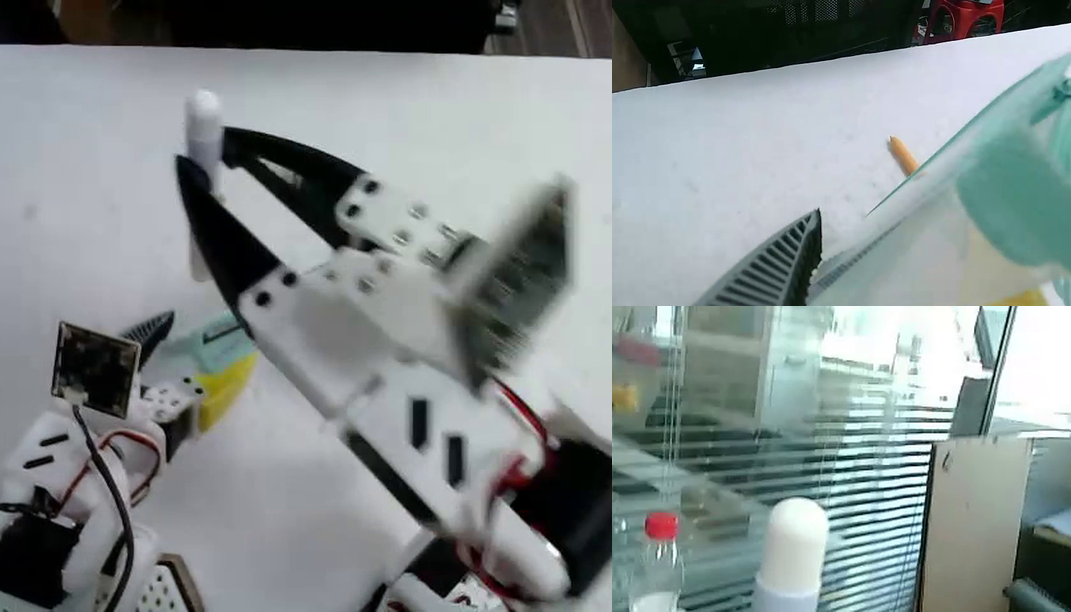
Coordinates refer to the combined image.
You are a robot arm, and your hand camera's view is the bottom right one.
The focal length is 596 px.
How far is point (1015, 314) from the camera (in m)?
1.219
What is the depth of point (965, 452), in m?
1.160
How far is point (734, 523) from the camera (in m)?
0.954
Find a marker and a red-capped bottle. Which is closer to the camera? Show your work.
Marker: at (791, 546), depth ≈ 12.6 cm
Red-capped bottle: at (652, 596), depth ≈ 59.1 cm
Depths: 12.6 < 59.1
Closer: marker
